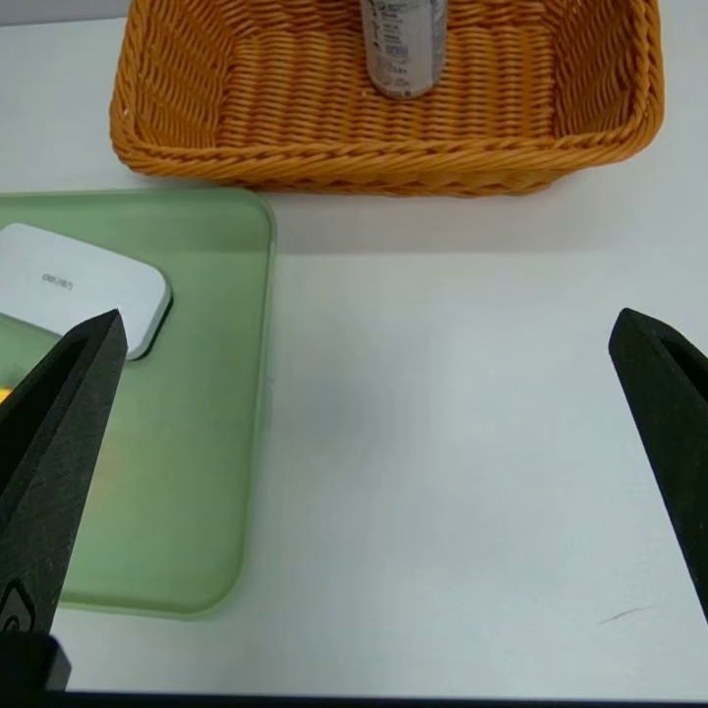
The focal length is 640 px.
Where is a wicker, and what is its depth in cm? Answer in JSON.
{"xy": [251, 106], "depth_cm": 44.5}
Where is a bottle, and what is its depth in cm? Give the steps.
Position in the image: (395, 45)
Edge pixels: (366, 49), (444, 49)
Apparent size = 444 - 366 = 78 px
True size ≈ 4.7 cm
Depth = focal length × true size / apparent size = 640 × 4.7 / 78 = 38.6 cm
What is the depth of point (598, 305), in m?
0.376
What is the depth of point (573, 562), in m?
0.335
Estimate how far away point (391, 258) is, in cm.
40.5
